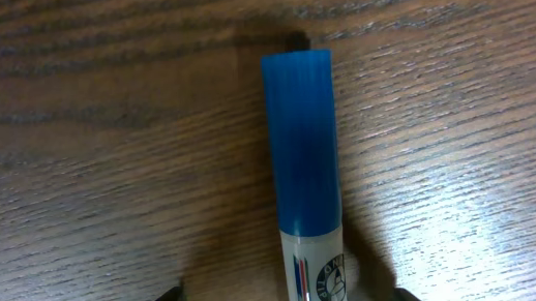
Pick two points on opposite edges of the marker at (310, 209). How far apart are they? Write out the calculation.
Physical span ≈ 1.4 cm
Endpoints: (277, 212), (340, 207)
Span in pixels = √((340 − 277)² + (212 − 207)²) = 63 px
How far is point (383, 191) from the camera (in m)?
0.087
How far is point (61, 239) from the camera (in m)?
0.091
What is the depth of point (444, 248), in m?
0.093
